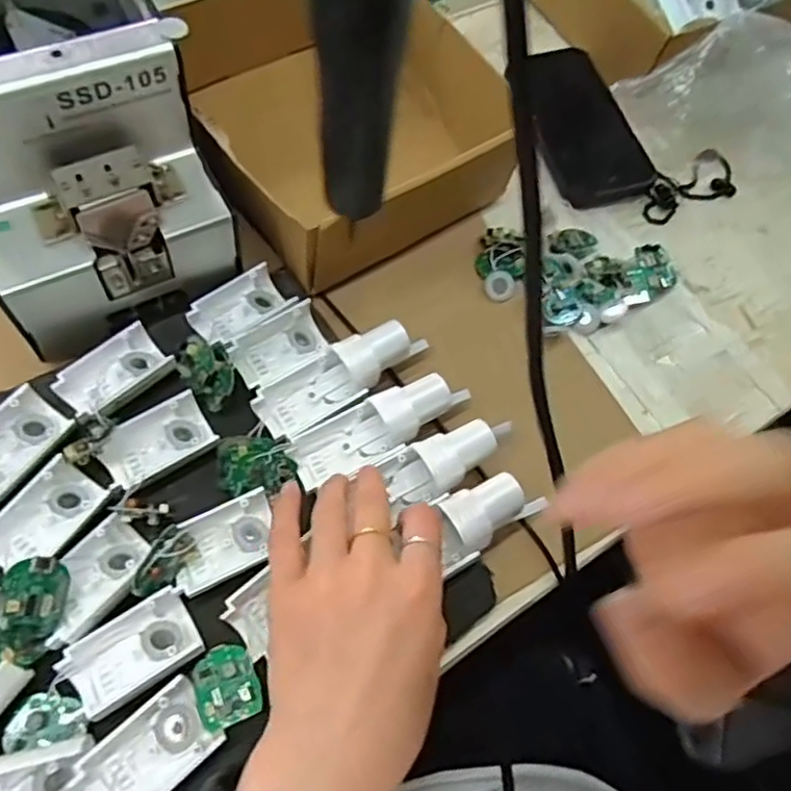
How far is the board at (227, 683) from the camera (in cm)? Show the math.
Endpoints: (212, 648), (242, 722)
True span ≈ 3.7 cm
Span in pixels = √((242 − 212)² + (722 − 648)²) = 80 px
Focal length ≈ 670 px
Depth = focal length × true span ÷ span in pixels = 670 × 3.7 ÷ 80 = 31.0 cm
